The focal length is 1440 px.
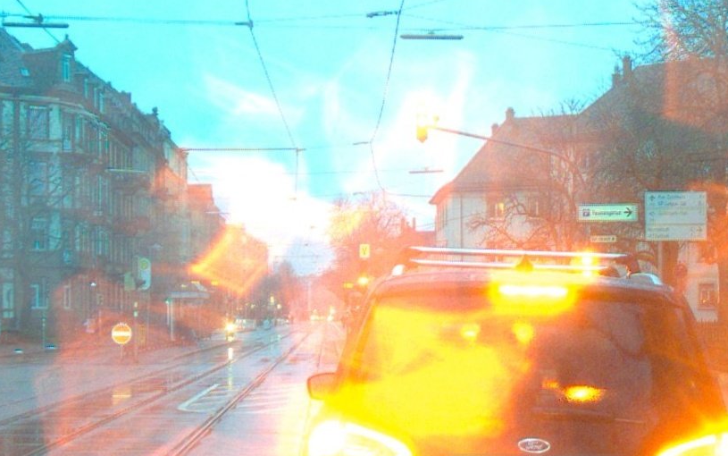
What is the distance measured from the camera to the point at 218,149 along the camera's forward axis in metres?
47.8

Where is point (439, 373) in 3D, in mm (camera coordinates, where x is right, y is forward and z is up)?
(276, 5202, -501)

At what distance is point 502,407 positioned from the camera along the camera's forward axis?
517 cm

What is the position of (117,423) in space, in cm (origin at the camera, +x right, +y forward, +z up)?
(-791, 4678, -599)

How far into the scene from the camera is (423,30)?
1542 inches

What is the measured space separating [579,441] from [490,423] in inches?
12.7

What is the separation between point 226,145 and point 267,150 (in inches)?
363

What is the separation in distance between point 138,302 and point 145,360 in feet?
6.40

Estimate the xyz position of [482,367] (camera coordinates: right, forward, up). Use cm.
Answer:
(43, 518, -48)

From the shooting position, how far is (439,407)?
530cm

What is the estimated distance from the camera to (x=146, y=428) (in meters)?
47.0

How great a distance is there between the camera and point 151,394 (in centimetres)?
4722

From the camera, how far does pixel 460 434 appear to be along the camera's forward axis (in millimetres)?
5158

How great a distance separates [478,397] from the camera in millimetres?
5149

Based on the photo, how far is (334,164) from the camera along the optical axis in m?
47.9
